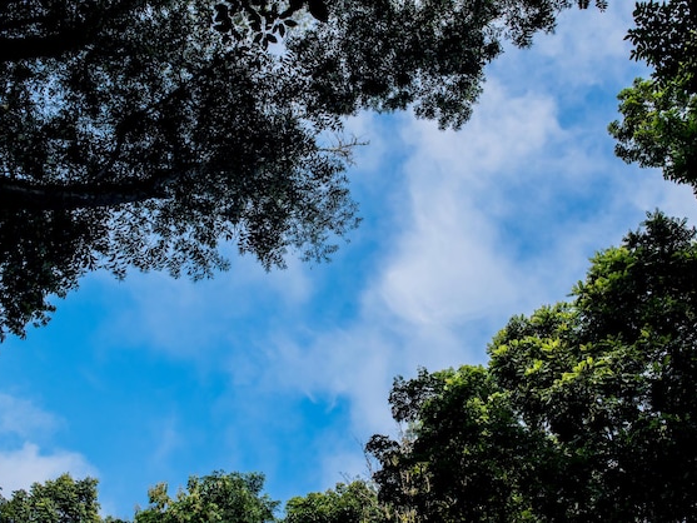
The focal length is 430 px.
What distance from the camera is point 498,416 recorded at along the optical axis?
1573cm

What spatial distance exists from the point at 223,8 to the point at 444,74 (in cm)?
1236

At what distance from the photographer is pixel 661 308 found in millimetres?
15005

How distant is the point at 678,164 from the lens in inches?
421

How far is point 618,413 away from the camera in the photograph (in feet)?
47.8

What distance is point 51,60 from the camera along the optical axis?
1343 cm

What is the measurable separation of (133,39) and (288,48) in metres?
4.66

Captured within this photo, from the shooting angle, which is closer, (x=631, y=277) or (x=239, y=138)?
(x=239, y=138)

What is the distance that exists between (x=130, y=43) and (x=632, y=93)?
18598mm

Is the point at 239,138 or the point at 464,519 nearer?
the point at 239,138

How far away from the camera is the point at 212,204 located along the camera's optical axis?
1451cm

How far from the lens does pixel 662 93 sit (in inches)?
602

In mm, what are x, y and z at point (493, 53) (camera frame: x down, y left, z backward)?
(-7383, -5142, -15034)

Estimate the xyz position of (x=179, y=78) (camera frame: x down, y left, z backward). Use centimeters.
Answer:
(-588, 542, -1370)

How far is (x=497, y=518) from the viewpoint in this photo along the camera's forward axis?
15.9 m

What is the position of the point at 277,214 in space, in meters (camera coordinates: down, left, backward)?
(-1.71, 2.60, -15.54)

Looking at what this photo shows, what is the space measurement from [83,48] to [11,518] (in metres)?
38.6

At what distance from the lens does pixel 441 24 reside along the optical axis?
14.5m

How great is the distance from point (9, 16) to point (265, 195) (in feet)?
28.1

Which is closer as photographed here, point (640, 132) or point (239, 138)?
point (239, 138)

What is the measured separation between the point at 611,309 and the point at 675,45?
10.9 meters
